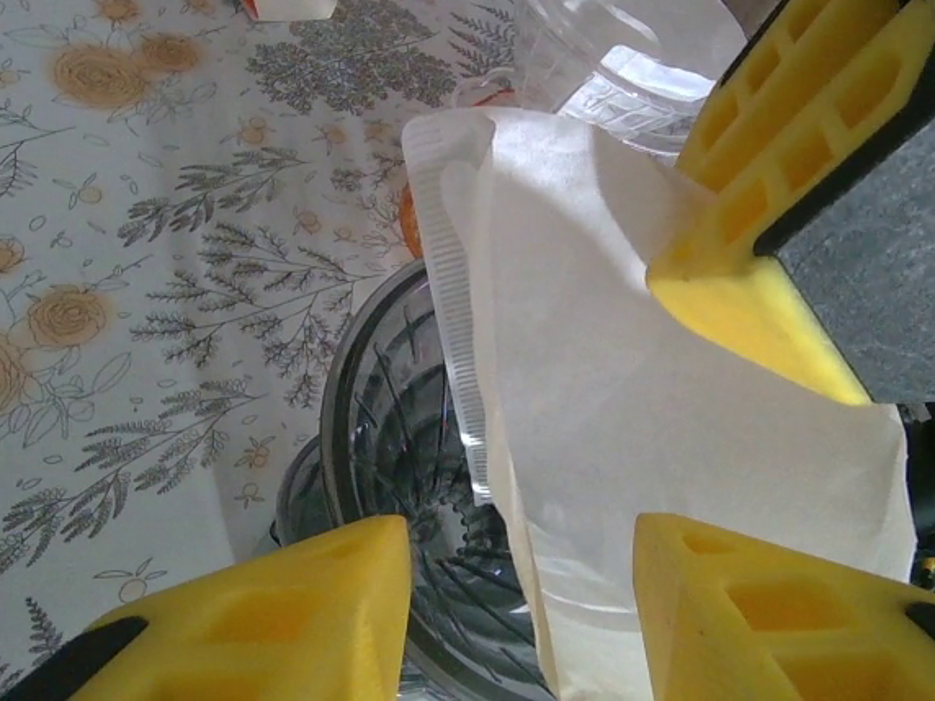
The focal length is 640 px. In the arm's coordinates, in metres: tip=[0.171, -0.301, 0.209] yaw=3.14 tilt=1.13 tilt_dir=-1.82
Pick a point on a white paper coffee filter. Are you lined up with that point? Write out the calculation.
White paper coffee filter: pixel (638, 407)
Spot straight below the gripper: (291, 674)
Offset right in the picture ≈ 0.028 m
Offset up in the picture ≈ 0.030 m
Picture right, in the arm's axes = (cos(yaw), sin(yaw)) = (cos(3.14), sin(3.14)) = (-1.000, 0.002)
Picture up, in the arm's axes = (-sin(yaw), cos(yaw)) = (-0.002, -1.000)
Move = offset right · picture right + offset up · picture up = 0.028 · (-1.000, 0.002) + 0.030 · (-0.002, -1.000) = (-0.028, -0.030) m
Target = tip + move = (0.171, -0.301) + (-0.028, -0.030) = (0.143, -0.331) m
Distance to move = √((-0.028)² + (-0.030)²) = 0.041 m
Lined up (within 0.02 m)? 0.041 ≥ 0.02, so no
